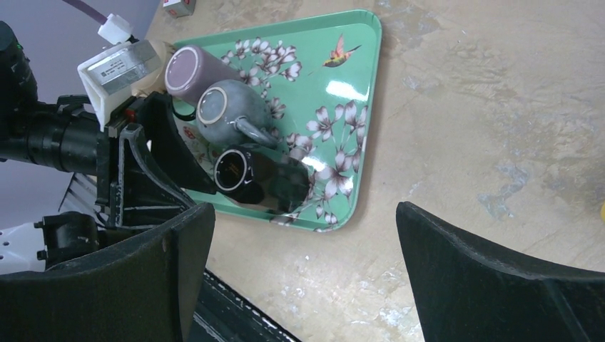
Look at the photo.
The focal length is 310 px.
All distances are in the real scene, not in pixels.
Point 529,275 and point 258,213 sit about 40.4 centimeters from each other.
When point 243,42 and point 529,275 are compared by camera distance, the farther is point 243,42.
Measured from the camera, point 557,60 is 32.1 centimeters away.
From where the picture was taken, point 535,152 is about 31.5 centimeters away.
The real-world distance between point 268,194 and point 540,274 is approximately 31.9 centimeters.
